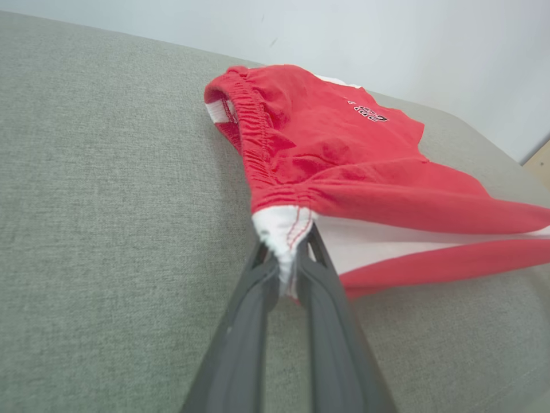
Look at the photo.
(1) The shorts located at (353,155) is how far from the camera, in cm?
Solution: 22.9 cm
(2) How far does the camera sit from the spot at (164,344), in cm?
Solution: 12.3 cm
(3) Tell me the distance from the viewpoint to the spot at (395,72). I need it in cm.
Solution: 71.0 cm
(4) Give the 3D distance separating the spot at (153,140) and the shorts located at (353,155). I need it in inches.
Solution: 6.1 in
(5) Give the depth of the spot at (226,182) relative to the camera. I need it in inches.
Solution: 7.8 in
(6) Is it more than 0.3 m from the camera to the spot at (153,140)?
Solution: No
